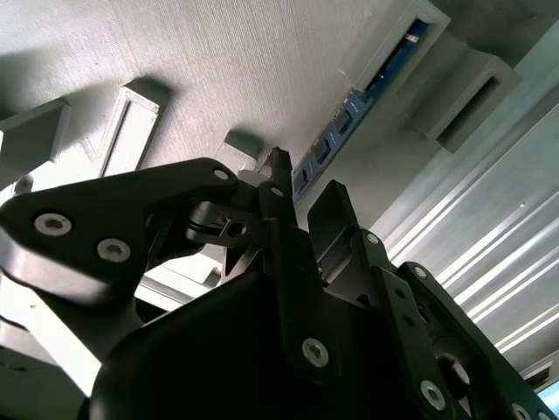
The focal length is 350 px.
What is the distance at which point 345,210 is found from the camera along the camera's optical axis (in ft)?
0.443

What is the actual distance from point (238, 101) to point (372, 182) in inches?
3.02

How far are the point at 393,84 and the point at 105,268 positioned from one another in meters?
0.111

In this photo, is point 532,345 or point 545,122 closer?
point 545,122

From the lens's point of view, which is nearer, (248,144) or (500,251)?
(248,144)

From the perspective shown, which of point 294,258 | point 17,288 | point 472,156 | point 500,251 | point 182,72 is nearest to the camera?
point 17,288

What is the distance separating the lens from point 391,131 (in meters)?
0.160

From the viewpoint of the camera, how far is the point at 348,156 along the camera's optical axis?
6.59 inches

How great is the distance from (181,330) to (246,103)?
11.4 centimetres

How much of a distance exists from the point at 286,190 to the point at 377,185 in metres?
0.071

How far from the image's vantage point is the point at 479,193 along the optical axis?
181mm

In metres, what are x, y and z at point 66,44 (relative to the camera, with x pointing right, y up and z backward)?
(-0.090, 0.069, -0.145)

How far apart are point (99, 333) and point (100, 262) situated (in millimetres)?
13

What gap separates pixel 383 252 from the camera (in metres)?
0.122

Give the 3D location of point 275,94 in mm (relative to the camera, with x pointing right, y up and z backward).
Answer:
(-1, 50, -153)

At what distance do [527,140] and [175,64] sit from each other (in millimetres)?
168

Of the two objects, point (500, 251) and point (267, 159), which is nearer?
point (267, 159)

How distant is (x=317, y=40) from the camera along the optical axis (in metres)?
0.141

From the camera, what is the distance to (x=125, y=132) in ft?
0.506

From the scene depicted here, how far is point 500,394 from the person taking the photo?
3.25 inches

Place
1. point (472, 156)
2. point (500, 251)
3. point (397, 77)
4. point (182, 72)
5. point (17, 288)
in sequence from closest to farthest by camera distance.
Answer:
1. point (17, 288)
2. point (397, 77)
3. point (182, 72)
4. point (472, 156)
5. point (500, 251)

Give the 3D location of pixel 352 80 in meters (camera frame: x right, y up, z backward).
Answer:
(0.028, 0.049, -0.132)

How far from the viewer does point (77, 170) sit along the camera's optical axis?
17.7 cm
